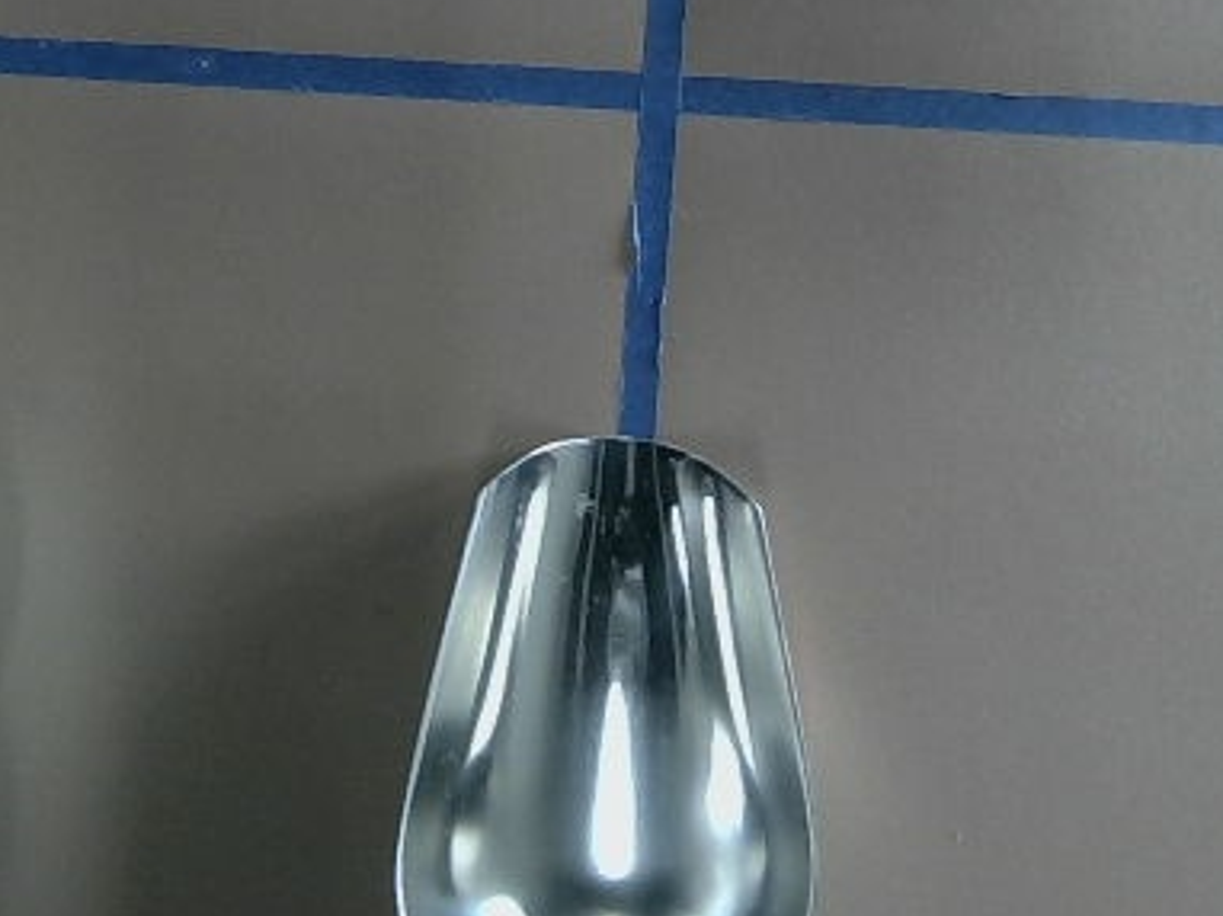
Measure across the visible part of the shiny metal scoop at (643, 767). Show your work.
Real size ≈ 9.4 cm
Edges: (414, 767), (801, 767)
Size in pixels = 801 - 414 = 387 px
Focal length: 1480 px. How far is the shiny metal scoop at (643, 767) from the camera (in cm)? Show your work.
Depth = focal length × real size / size in pixels = 1480 × 9.4 / 387 = 35.9 cm
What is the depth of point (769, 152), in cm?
38.2
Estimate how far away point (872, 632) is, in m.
0.383
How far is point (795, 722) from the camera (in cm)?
36.9
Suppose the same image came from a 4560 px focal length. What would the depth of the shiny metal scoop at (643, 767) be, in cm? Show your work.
Depth = focal length × real size / size in pixels = 4560 × 9.4 / 387 = 110.8 cm
